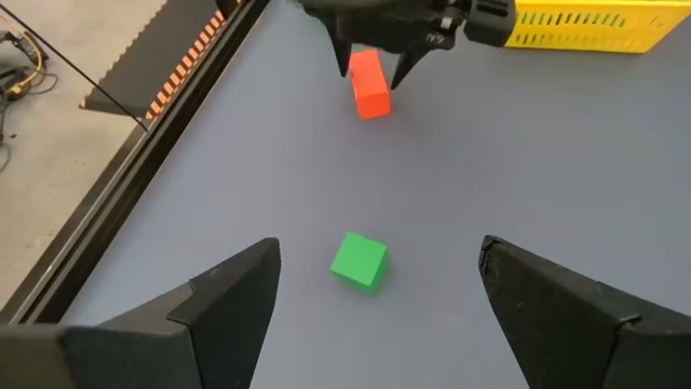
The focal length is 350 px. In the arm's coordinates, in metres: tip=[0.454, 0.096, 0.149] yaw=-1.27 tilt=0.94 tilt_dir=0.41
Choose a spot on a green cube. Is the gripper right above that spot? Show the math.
Green cube: pixel (358, 259)
Going straight down, the gripper lands at: (397, 348)
Gap right in the image ≈ -0.020 m
Gap up in the image ≈ 0.050 m
Image right, in the arm's axes = (cos(yaw), sin(yaw)) = (cos(-1.27), sin(-1.27)) = (0.296, -0.955)
Image up, in the arm's axes = (-sin(yaw), cos(yaw)) = (0.955, 0.296)
Move = gap right × image right + gap up × image up = -0.020 × (0.296, -0.955) + 0.050 × (0.955, 0.296) = (0.042, 0.034) m
New position = tip + move = (0.454, 0.096) + (0.042, 0.034) = (0.496, 0.130) m
Distance to move = √(0.042² + 0.034²) = 0.054 m
Lined up (within 0.02 m)? 0.054 ≥ 0.02, so no
